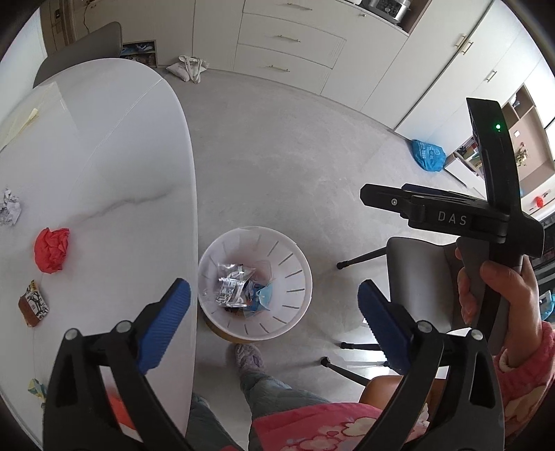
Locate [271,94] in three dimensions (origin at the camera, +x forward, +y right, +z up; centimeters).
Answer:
(152.9, -2.0, 109.0)

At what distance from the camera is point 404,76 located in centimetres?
116.7

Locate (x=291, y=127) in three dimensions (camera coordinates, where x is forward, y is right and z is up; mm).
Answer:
(1420, 133, 711)

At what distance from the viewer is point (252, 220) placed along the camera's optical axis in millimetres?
1091

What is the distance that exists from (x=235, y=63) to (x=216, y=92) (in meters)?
0.361

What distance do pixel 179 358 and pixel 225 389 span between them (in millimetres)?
839

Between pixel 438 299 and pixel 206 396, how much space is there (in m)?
1.099

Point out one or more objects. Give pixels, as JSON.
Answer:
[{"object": "grey chair", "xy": [83, 45]}]

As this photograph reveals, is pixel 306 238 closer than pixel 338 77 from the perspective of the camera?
Yes

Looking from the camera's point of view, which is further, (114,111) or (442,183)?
(442,183)

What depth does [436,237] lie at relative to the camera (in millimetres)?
1405

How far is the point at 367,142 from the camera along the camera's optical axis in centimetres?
157.7

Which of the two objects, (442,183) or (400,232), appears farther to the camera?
(442,183)

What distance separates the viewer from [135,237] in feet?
0.695

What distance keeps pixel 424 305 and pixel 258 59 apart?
1974 millimetres

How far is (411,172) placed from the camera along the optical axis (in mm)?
1610

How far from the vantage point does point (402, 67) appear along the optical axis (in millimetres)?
1107

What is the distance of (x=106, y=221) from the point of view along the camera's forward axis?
0.208 m
